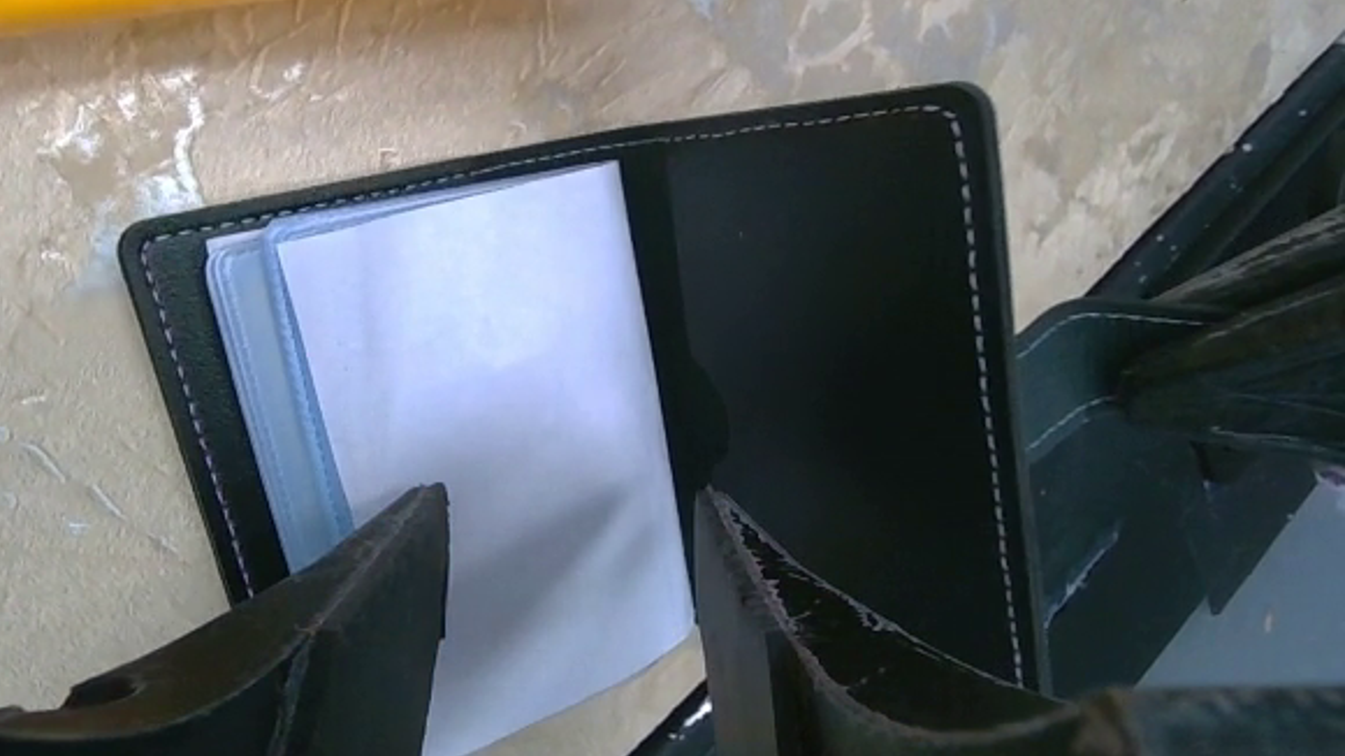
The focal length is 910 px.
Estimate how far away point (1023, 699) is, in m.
0.067
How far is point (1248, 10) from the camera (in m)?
0.264
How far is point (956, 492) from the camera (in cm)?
13.2
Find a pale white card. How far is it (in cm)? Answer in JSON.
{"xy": [502, 400], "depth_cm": 15.5}
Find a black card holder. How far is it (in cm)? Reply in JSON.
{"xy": [835, 330], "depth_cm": 14.2}
